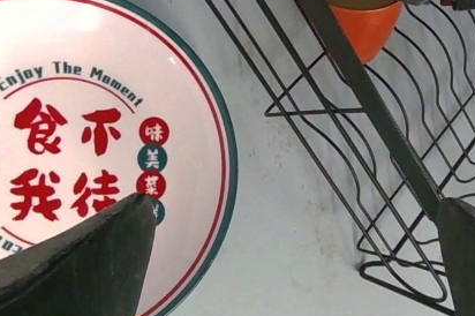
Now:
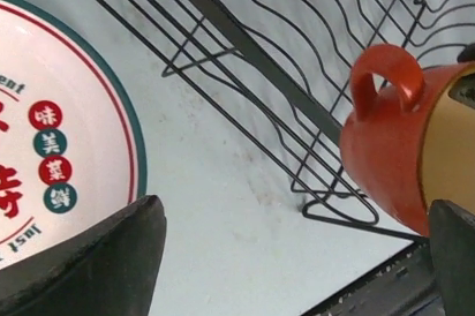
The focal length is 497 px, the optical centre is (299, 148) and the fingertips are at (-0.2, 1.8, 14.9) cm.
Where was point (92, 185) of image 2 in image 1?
[180, 205]
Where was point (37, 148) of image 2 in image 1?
[140, 160]
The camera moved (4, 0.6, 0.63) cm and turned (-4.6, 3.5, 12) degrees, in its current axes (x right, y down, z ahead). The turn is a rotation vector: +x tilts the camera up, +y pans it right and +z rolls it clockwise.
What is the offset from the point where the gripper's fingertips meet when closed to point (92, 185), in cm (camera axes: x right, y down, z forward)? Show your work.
In image 1: (180, 205)
Lens distortion: small
Corrected for the turn = (180, 205) rotated by (4.6, -3.5, -12) degrees = (159, 193)
Shift in x = 159 − 92 = 67 px
Pixels from centre = 159 − 299 = -140 px
Depth = (focal length × move right − pixels from centre × move ahead) / shift = (497 × 4 − (-140) × 0.63) / 67 = (1988 − (-88.2)) / 67 = 2076.2 / 67 = 31.0 cm
Right of the camera = (x − centre x) × depth / focal length = (92 − 299) × 31.0 / 497 = -12.9 cm
Down from the camera = (y − centre y) × depth / focal length = (185 − 148) × 31.0 / 497 = 2.3 cm
Offset = (right, down, depth) − fingertips = (-12.9, 2.3, 31.0) − (-0.2, 1.8, 14.9) = (-12.7, 0.5, 16.1) cm
Would the fingertips close on that exact spot? no
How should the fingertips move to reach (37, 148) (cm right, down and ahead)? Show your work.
In image 1: (140, 160)
Lens distortion: small
Corrected for the turn = (140, 160) rotated by (4.6, -3.5, -12) degrees = (108, 157)
Shift in x = 108 − 37 = 71 px
Pixels from centre = 108 − 299 = -191 px
Depth = (focal length × move right − pixels from centre × move ahead) / shift = (497 × 4 − (-191) × 0.63) / 71 = (1988 − (-120.33)) / 71 = 2108.33 / 71 = 29.7 cm
Right of the camera = (x − centre x) × depth / focal length = (37 − 299) × 29.7 / 497 = -15.7 cm
Down from the camera = (y − centre y) × depth / focal length = (148 − 148) × 29.7 / 497 = 0.0 cm
Offset = (right, down, depth) − fingertips = (-15.7, 0.0, 29.7) − (-0.2, 1.8, 14.9) = (-15.5, -1.8, 14.8) cm
Would the fingertips close on that exact spot? no
